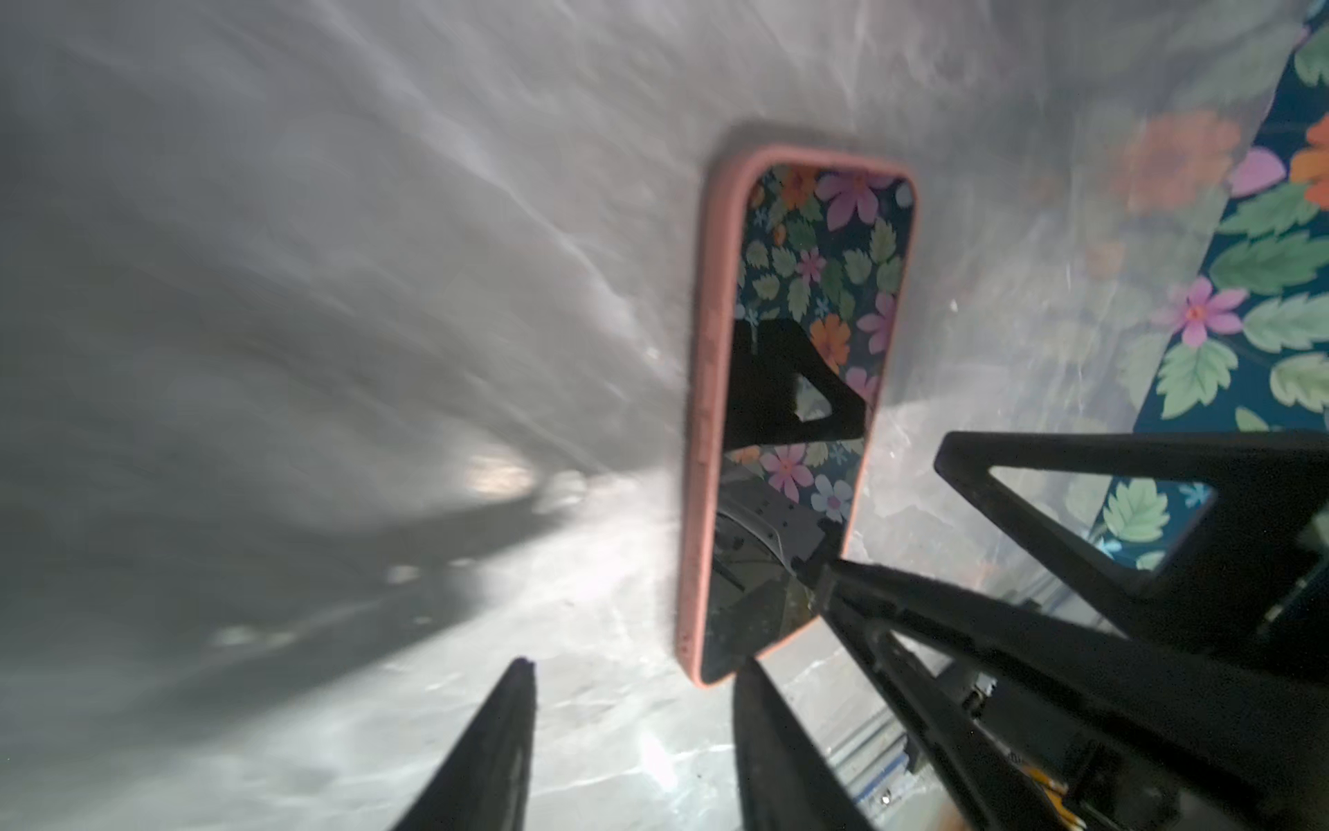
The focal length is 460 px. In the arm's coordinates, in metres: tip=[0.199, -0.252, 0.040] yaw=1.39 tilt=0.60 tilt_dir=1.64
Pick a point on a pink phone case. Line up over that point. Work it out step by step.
Pink phone case: pixel (740, 171)
Going straight down, the gripper lands at: (563, 596)
Error right in the picture ≈ 0.045 m
Error up in the picture ≈ 0.096 m
Picture right, in the arm's axes = (cos(yaw), sin(yaw)) = (cos(1.39), sin(1.39)) = (0.180, 0.984)
Picture up, in the arm's axes = (-sin(yaw), cos(yaw)) = (-0.984, 0.180)
Move = error right · picture right + error up · picture up = 0.045 · (0.180, 0.984) + 0.096 · (-0.984, 0.180) = (-0.086, 0.062) m
Target = tip + move = (0.199, -0.252) + (-0.086, 0.062) = (0.113, -0.190) m
Length of the move = √((-0.086)² + 0.062²) = 0.106 m
Lined up before moving (within 0.02 m)? 0.106 ≥ 0.02, so no
